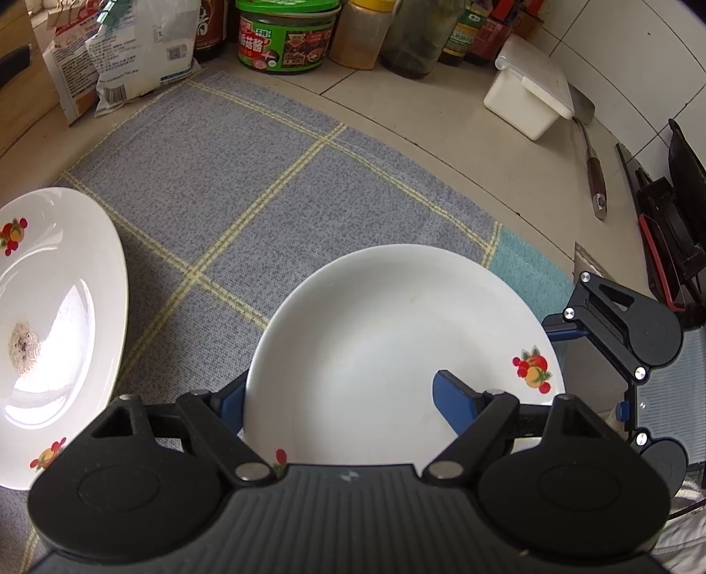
Query: What's the range from the camera to the surface at (367, 67) (centimeters)?
Result: 29.8cm
Query: Which sits further from the lens, the surface at (536, 108) or the surface at (147, 267)?
Result: the surface at (536, 108)
Query: Checking: how far is the surface at (353, 216) from my camera right now (centimeters)?
Result: 21.5cm
Query: What's the depth of the surface at (81, 292) in this frame (centimeters)?
Result: 14.4cm
Query: What's the range from the camera to the surface at (618, 233) (centimeters)?
Result: 32.9cm
